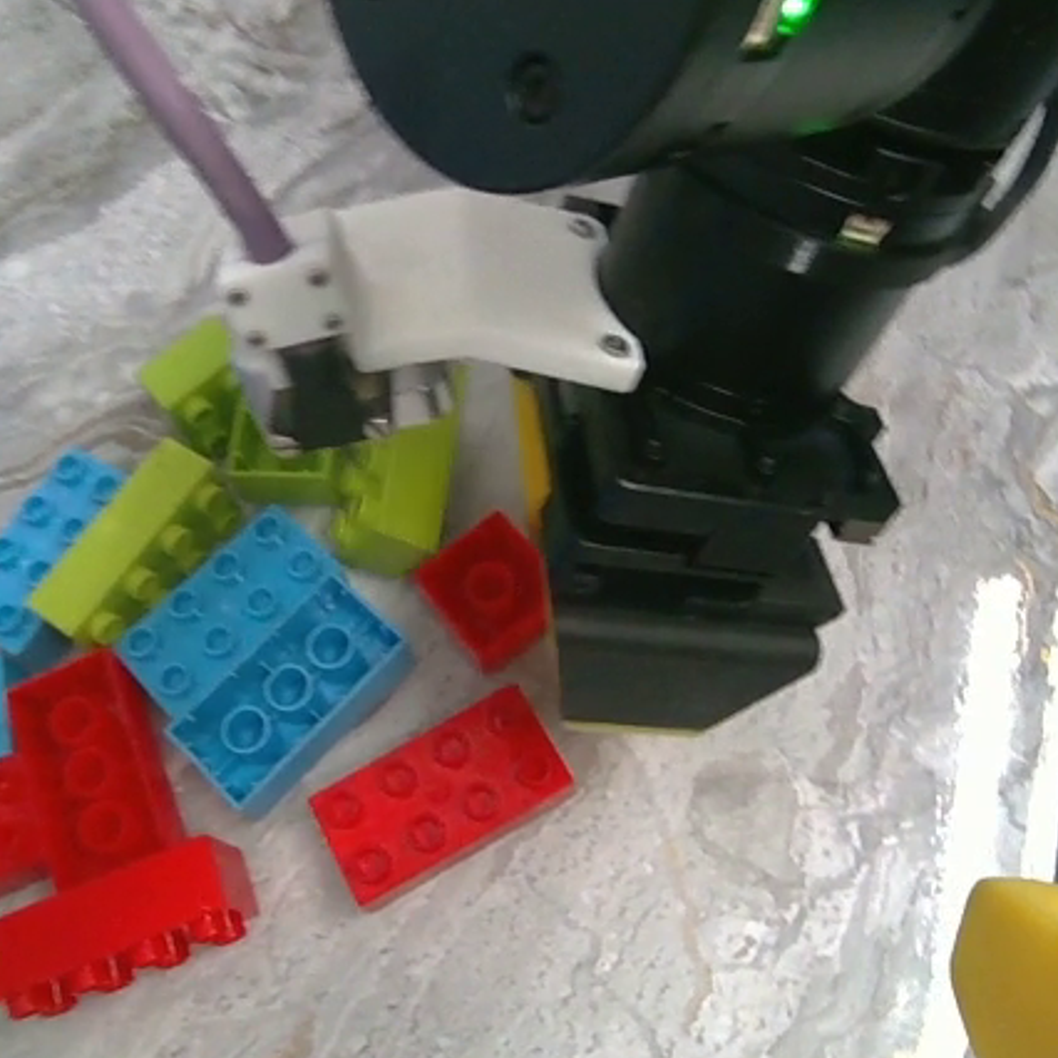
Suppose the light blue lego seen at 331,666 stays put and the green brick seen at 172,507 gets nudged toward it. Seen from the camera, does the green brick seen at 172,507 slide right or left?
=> right
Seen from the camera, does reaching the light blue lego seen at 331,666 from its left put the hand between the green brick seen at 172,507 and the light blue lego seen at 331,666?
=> yes
